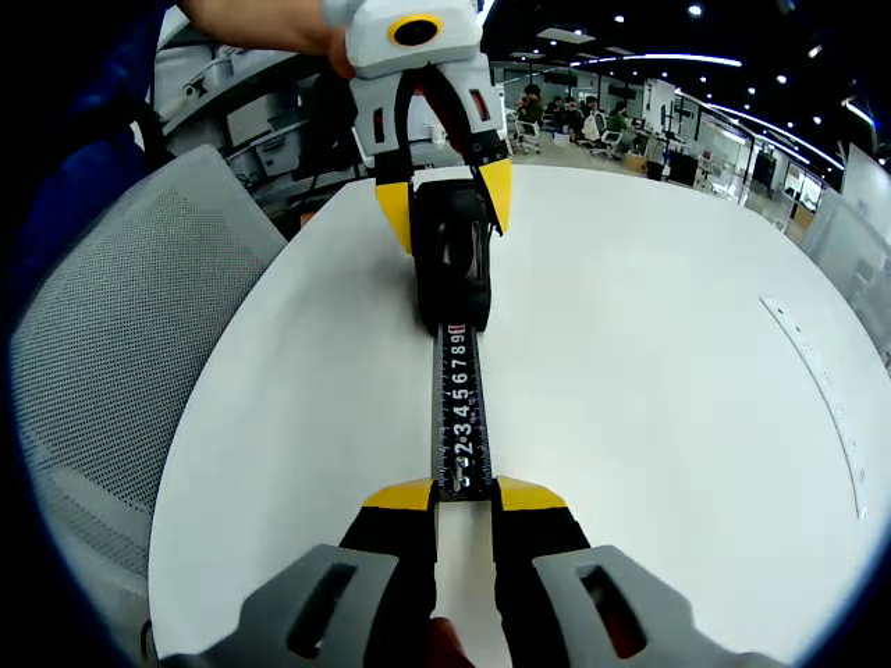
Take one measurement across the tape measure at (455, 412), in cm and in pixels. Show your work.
Real span: about 2.4 cm
Endpoints: (433, 412), (483, 412)
Span in pixels = 483 - 433 = 50 px
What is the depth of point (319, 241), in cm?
32.2
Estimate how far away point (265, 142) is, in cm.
93.0
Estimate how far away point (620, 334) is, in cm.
18.8
